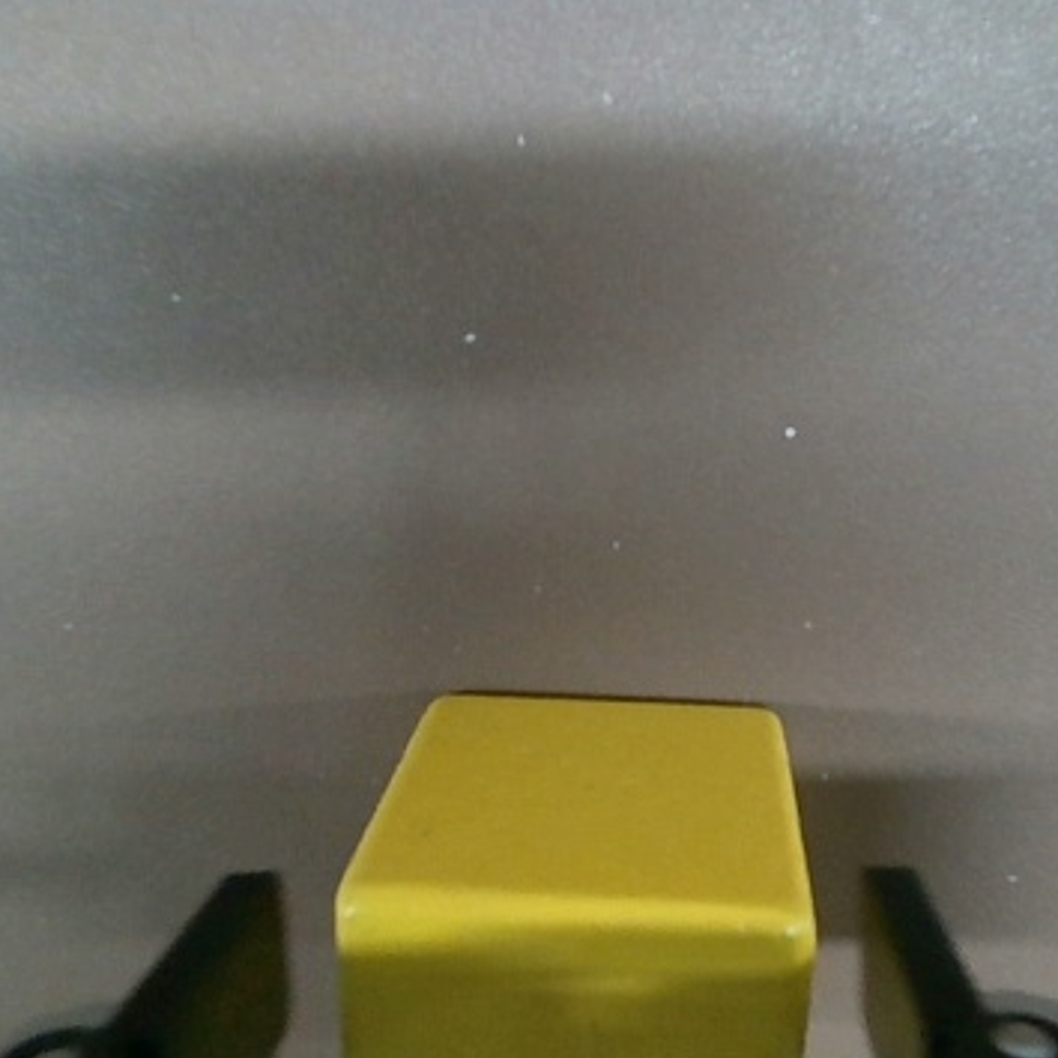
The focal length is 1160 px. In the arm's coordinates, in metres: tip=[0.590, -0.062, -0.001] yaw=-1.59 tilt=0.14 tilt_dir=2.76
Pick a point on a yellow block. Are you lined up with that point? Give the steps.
Yellow block: pixel (575, 922)
Going straight down, the gripper lands at: (574, 912)
Gap right in the picture ~ 0.004 m
Gap up in the picture ~ 0.026 m
Picture right, in the arm's axes = (cos(yaw), sin(yaw)) = (cos(-1.59), sin(-1.59)) = (-0.019, -1.000)
Picture up, in the arm's axes = (-sin(yaw), cos(yaw)) = (1.000, -0.019)
Move = gap right * picture right + gap up * picture up = 0.004 * (-0.019, -1.000) + 0.026 * (1.000, -0.019) = (0.026, -0.004) m
Target = tip + move = (0.590, -0.062) + (0.026, -0.004) = (0.616, -0.066) m
Distance to move = sqrt(0.026**2 + (-0.004)**2) = 0.026 m
Lined up (within 0.02 m)? 0.026 >= 0.02, so no
